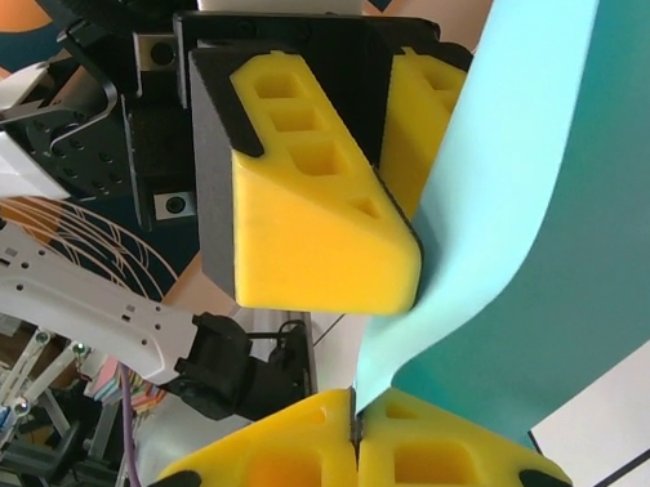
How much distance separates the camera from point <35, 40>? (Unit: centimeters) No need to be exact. 63
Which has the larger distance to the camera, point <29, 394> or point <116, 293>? point <29, 394>
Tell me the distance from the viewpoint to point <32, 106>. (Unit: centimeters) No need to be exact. 24
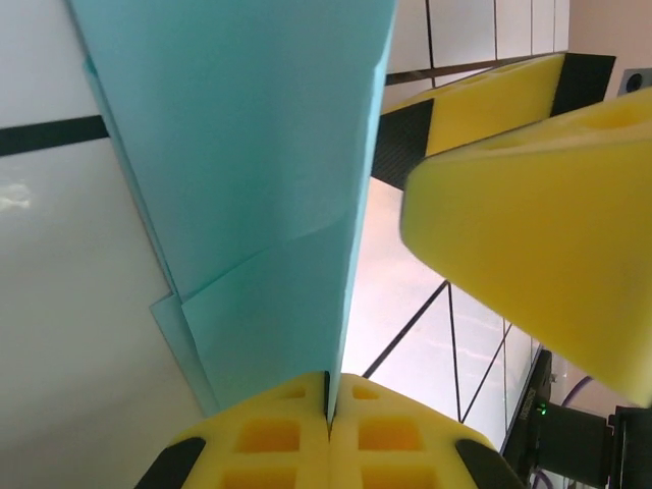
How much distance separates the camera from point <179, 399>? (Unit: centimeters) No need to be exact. 9
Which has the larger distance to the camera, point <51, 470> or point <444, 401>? point <444, 401>
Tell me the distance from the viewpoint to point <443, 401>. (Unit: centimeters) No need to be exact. 22
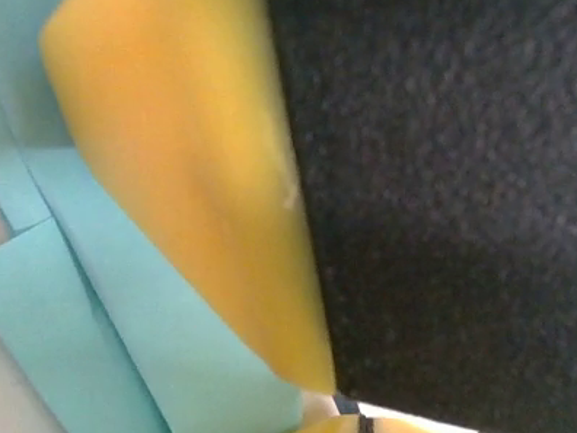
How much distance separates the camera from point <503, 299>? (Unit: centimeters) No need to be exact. 3
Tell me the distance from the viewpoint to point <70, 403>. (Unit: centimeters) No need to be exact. 7
